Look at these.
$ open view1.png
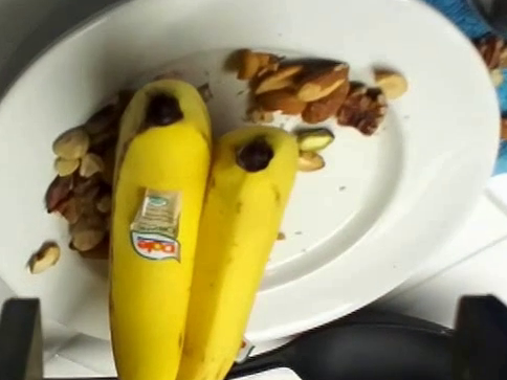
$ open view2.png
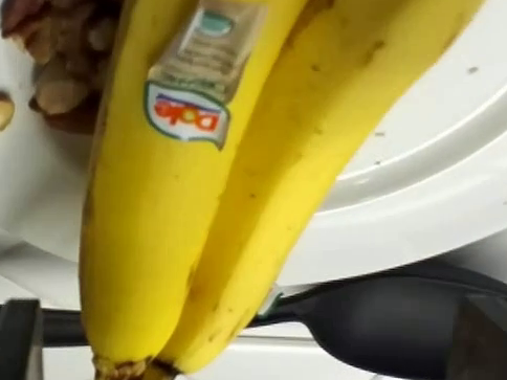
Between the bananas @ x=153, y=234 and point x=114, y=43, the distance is 5 cm.
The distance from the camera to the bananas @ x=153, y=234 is 19 cm.
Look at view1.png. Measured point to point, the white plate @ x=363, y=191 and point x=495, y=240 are 10 cm apart.
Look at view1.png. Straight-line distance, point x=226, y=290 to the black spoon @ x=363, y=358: 14 cm.
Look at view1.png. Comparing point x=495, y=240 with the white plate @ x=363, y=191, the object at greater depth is point x=495, y=240.
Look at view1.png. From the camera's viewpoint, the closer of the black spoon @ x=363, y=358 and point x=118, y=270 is point x=118, y=270.
